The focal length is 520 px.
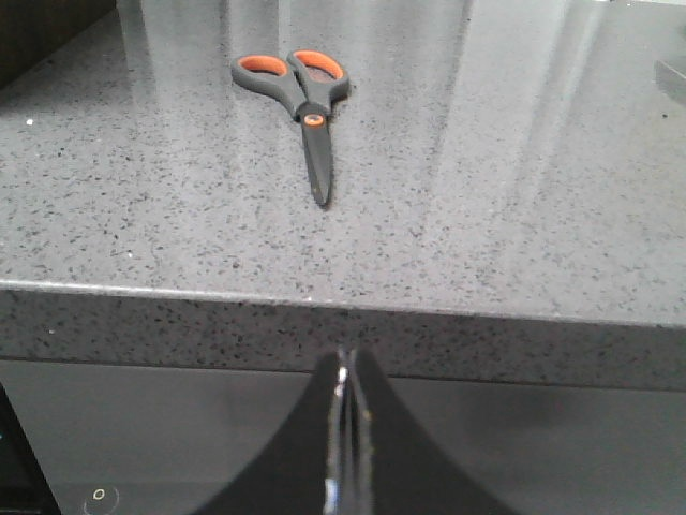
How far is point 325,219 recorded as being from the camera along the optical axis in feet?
0.790

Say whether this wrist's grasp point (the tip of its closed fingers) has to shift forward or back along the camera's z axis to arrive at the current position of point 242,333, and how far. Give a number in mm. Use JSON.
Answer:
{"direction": "forward", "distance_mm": 88}

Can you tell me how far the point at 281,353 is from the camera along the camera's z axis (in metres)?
0.212

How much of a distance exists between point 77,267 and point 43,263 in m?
0.013

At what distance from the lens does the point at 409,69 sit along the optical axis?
16.52 inches

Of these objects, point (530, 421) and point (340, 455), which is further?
point (530, 421)

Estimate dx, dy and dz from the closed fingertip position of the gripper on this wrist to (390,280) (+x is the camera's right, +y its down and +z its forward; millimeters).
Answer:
(17, -18, 93)

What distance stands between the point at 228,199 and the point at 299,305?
7.7cm

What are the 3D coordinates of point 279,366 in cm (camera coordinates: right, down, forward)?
(-2.8, 4.9, 21.7)

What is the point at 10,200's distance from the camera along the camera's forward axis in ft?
0.759

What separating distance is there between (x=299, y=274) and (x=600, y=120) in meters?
0.269

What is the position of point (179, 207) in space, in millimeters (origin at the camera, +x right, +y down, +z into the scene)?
(-76, -18, 238)

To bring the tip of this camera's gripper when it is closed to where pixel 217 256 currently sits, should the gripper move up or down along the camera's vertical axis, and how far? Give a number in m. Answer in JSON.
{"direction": "up", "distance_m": 0.028}

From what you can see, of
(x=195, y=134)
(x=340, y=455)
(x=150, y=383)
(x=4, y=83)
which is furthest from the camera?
(x=4, y=83)

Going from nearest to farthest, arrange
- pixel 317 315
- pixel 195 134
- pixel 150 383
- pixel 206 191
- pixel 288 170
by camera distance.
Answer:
pixel 317 315 < pixel 150 383 < pixel 206 191 < pixel 288 170 < pixel 195 134

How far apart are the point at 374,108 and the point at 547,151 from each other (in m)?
0.112

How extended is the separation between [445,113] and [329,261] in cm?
18.3

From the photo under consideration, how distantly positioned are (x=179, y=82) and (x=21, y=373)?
0.212 m

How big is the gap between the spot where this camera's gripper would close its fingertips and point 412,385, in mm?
113

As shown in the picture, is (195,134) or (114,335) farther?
(195,134)

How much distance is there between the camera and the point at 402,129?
0.328 m

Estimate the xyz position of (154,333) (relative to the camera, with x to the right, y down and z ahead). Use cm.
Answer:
(-7.4, 3.4, 20.4)

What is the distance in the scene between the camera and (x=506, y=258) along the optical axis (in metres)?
0.229

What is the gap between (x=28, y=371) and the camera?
22.1 centimetres

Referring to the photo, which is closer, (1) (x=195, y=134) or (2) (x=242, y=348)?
(2) (x=242, y=348)

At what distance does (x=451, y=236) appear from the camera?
0.783ft

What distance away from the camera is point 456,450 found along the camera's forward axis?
0.249m
